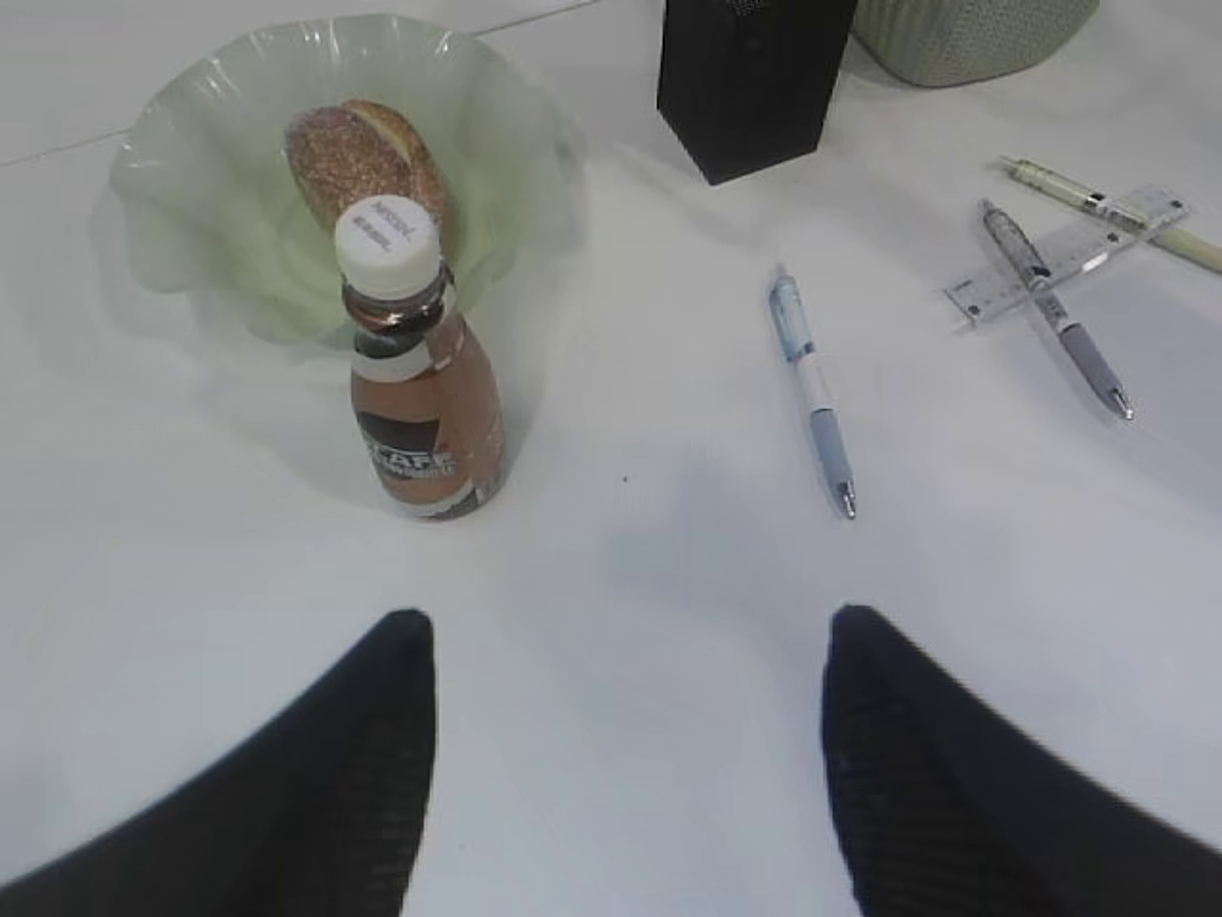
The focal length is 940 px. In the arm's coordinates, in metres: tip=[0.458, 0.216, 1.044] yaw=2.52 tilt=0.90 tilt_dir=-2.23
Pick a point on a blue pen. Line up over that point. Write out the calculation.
Blue pen: at (812, 386)
Spot straight below the gripper: (580, 876)
Error right in the image ≈ 0.107 m
Error up in the image ≈ 0.217 m
Image right, in the arm's axes = (cos(yaw), sin(yaw)) = (cos(2.52), sin(2.52)) = (-0.813, 0.582)
Image up, in the arm's axes = (-sin(yaw), cos(yaw)) = (-0.582, -0.813)
Move = error right × image right + error up × image up = 0.107 × (-0.813, 0.582) + 0.217 × (-0.582, -0.813) = (-0.213, -0.114) m
Target = tip + move = (0.458, 0.216) + (-0.213, -0.114) = (0.245, 0.102) m
Length of the move = √((-0.213)² + (-0.114)²) = 0.242 m
Lined up already (within 0.02 m)? 0.242 ≥ 0.02, so no
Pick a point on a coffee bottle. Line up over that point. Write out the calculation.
Coffee bottle: at (421, 379)
Spot straight below the gripper: (580, 876)
Error right in the image ≈ -0.064 m
Error up in the image ≈ 0.152 m
Image right, in the arm's axes = (cos(yaw), sin(yaw)) = (cos(2.52), sin(2.52)) = (-0.813, 0.582)
Image up, in the arm's axes = (-sin(yaw), cos(yaw)) = (-0.582, -0.813)
Move = error right × image right + error up × image up = -0.064 × (-0.813, 0.582) + 0.152 × (-0.582, -0.813) = (-0.036, -0.161) m
Target = tip + move = (0.458, 0.216) + (-0.036, -0.161) = (0.422, 0.055) m
Length of the move = √((-0.036)² + (-0.161)²) = 0.165 m
Lined up already (within 0.02 m)? 0.165 ≥ 0.02, so no
